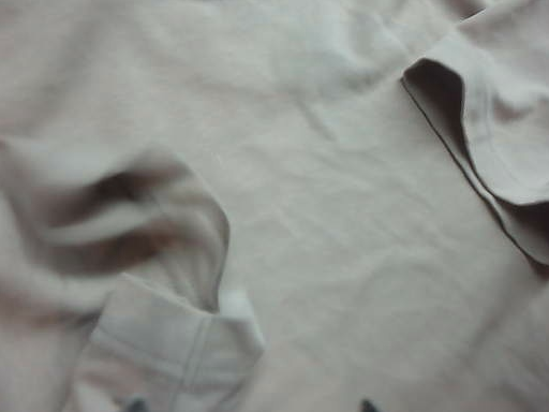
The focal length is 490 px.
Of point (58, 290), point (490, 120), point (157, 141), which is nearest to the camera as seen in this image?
point (58, 290)

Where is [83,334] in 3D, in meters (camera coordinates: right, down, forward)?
(-0.068, 0.046, 0.176)

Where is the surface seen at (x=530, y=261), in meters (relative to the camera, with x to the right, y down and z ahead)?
(0.144, 0.031, 0.269)

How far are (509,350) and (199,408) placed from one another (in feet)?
0.539

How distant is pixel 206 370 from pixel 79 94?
11.7cm

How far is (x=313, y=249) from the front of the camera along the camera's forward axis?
0.719 feet

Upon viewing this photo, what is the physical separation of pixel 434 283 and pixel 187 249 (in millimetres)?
125

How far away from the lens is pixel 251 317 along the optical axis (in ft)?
0.660

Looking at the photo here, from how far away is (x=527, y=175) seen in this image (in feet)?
0.931

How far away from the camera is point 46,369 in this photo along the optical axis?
0.169 m

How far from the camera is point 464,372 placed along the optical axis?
0.769ft

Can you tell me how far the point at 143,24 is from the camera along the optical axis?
21.2cm

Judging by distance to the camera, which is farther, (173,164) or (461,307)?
(461,307)

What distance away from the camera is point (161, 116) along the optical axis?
206mm

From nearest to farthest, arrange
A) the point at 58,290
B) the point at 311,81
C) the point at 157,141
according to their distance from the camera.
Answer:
the point at 58,290, the point at 157,141, the point at 311,81

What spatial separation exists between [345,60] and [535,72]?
13.4cm

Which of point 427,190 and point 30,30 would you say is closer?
point 30,30

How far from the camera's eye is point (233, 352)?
194 millimetres

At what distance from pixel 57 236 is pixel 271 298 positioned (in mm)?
86

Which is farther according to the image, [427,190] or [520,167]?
[520,167]

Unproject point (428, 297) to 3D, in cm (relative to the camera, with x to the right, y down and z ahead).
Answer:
(7.6, 4.5, 23.7)

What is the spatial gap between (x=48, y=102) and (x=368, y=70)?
0.500ft

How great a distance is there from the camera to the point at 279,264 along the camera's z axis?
8.32 inches
